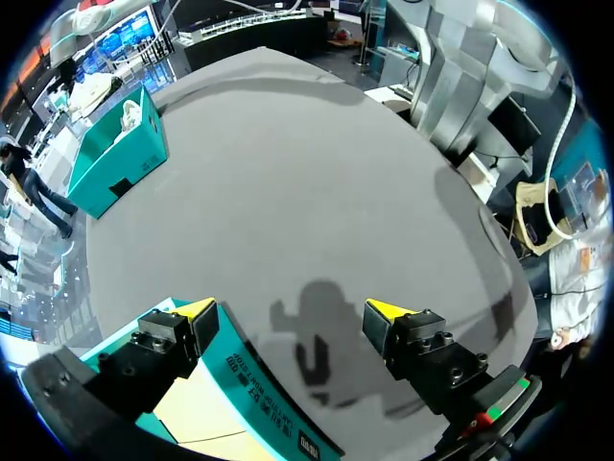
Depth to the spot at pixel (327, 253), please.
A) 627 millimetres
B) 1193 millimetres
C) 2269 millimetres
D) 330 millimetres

D

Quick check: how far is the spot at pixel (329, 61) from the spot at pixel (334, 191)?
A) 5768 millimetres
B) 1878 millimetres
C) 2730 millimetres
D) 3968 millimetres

C

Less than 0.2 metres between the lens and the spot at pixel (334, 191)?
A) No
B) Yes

A

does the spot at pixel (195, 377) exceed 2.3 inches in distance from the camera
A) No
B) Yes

B

